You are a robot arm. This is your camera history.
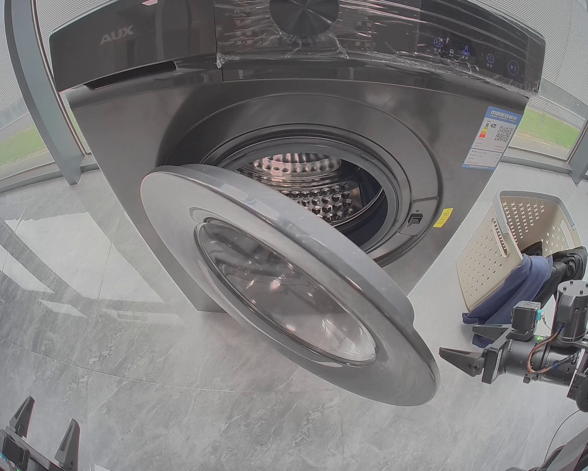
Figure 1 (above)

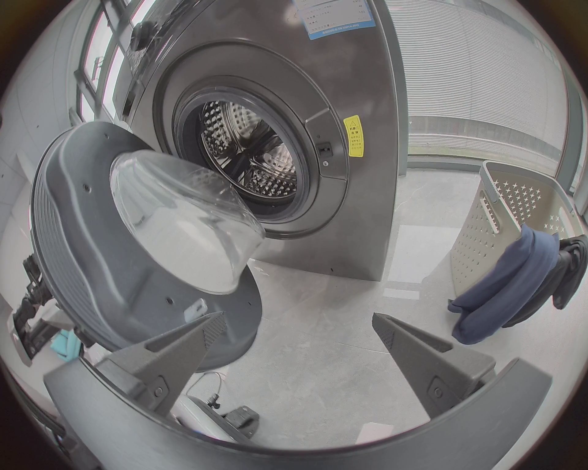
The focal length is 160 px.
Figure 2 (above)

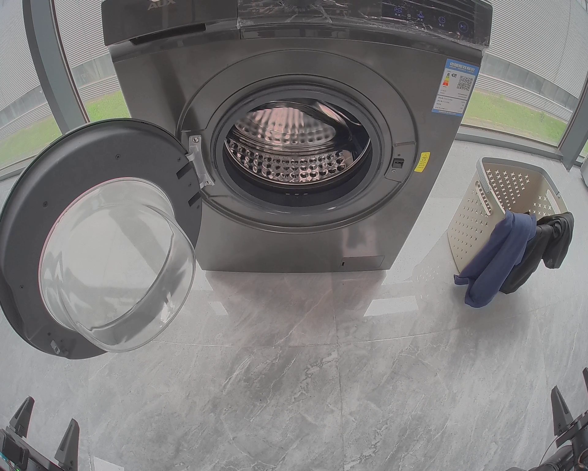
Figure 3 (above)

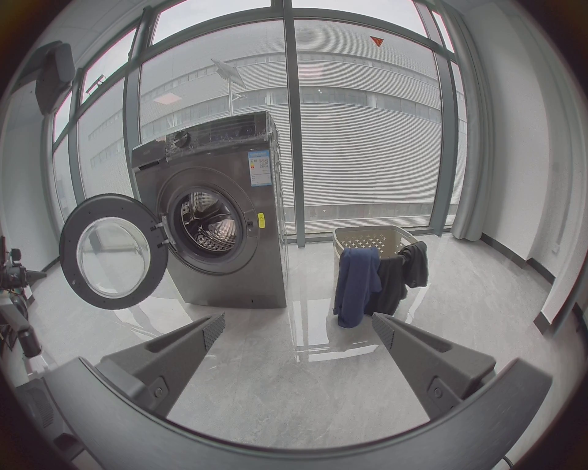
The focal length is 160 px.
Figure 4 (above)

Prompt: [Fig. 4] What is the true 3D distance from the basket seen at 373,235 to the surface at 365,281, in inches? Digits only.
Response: 14.0

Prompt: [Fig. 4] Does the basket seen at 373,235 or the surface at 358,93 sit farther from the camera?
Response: surface at 358,93

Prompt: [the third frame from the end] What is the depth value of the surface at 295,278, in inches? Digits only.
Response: 25.1

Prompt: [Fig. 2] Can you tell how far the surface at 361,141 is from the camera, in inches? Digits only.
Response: 6.9

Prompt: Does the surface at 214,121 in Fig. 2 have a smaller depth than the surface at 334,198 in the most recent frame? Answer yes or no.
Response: Yes.

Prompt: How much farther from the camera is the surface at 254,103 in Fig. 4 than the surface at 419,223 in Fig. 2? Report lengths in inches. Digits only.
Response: 15.7

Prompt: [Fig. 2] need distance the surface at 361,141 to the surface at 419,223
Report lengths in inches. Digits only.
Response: 23.5

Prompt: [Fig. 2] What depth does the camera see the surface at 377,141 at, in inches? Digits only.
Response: 6.6

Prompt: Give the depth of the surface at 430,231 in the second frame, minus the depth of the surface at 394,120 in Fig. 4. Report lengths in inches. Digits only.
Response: -20.5

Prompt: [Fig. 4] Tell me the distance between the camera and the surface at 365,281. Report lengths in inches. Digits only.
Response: 21.0

